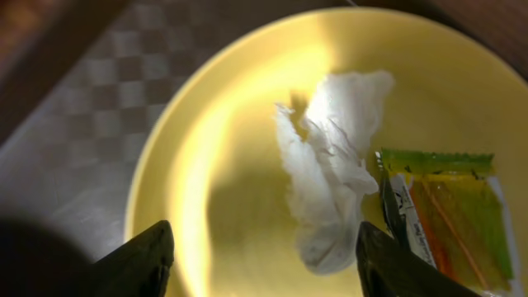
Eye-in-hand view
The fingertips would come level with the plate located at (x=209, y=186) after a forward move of 3cm.
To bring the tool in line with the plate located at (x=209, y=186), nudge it left.
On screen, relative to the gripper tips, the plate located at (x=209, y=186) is higher.
